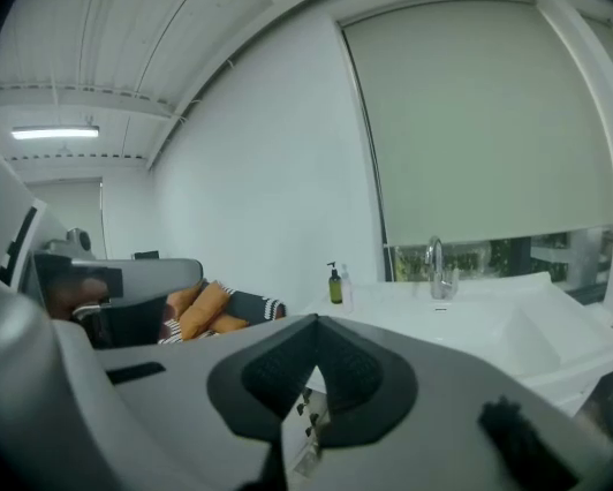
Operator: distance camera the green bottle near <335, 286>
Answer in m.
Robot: 0.723
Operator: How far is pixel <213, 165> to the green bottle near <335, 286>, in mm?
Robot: 1430
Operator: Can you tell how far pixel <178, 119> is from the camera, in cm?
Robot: 157.8
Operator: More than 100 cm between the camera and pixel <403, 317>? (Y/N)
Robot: N
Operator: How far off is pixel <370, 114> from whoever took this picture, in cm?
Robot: 75.4
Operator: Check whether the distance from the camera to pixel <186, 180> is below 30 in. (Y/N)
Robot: N
